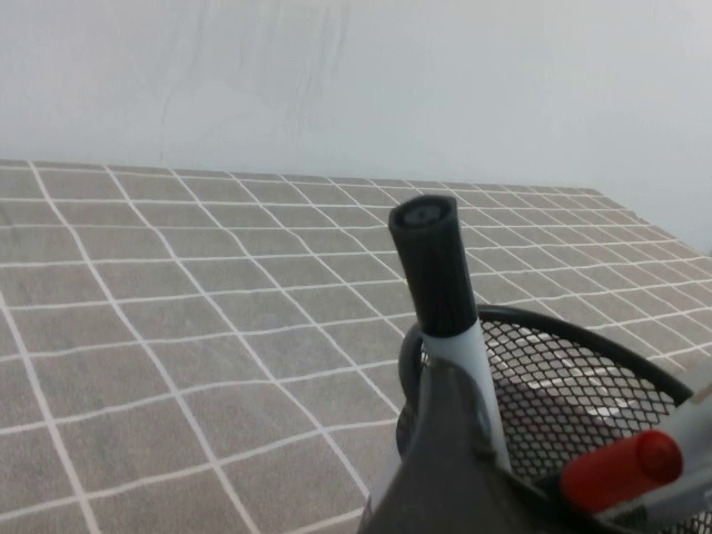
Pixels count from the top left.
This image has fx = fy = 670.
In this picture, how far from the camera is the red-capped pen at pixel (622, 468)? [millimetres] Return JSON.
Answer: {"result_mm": 119}
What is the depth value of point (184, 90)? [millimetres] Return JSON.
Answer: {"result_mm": 488}
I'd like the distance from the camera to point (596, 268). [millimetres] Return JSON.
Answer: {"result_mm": 568}
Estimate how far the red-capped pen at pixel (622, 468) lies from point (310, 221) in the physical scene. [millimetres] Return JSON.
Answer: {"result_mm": 384}
